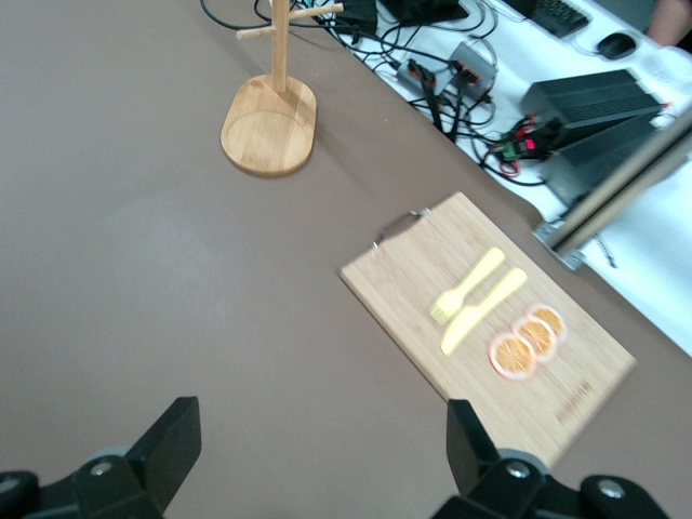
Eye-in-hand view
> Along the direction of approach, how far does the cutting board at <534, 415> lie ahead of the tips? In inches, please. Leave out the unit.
12
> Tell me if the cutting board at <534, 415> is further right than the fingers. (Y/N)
Y
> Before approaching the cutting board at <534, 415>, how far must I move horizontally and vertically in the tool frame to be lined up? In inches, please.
right by 9, down by 6
